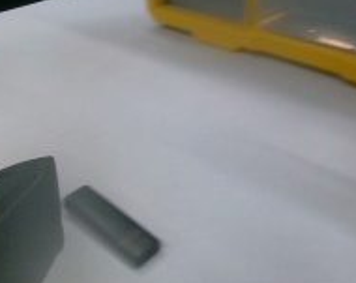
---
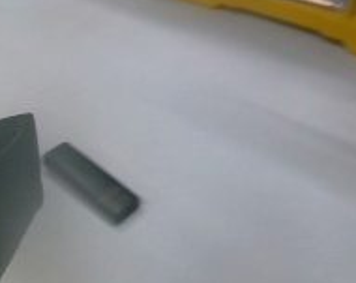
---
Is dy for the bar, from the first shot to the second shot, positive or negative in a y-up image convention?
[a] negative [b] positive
b
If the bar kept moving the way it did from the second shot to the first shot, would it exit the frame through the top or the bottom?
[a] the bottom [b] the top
a
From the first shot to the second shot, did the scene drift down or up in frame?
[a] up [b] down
a
